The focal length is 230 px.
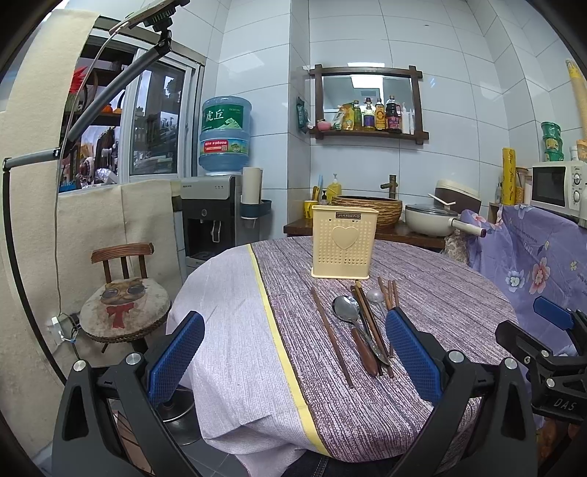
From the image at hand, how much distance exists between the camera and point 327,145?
4.504ft

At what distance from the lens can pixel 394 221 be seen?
3.427ft

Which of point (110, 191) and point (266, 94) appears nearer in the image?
point (110, 191)

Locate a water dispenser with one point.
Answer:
[216,205]

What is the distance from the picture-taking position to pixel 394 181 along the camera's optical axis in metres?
1.211

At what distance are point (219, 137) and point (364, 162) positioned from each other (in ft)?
2.917

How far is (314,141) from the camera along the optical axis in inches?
54.82

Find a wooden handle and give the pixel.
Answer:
(365, 354)

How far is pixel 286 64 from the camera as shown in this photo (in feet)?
3.062

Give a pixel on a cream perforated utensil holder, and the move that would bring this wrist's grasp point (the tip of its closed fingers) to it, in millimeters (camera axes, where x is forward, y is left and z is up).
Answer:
(344, 242), offset (336, -106, 43)

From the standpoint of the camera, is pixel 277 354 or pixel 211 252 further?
pixel 211 252

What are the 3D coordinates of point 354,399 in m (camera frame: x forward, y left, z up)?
(0.187, -0.062, -0.158)

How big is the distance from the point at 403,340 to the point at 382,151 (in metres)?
1.436

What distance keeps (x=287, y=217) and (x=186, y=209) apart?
0.527 m

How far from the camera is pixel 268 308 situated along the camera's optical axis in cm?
37.0

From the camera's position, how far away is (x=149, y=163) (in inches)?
34.90

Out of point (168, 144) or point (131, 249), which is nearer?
point (131, 249)

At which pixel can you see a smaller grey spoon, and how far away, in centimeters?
[376,295], 39.0 centimeters

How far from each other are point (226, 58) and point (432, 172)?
1520 mm

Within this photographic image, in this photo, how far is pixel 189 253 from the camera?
1089mm

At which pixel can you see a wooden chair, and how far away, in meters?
(124,293), 0.556 meters

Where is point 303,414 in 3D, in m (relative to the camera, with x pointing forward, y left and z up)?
(0.170, -0.008, -0.159)
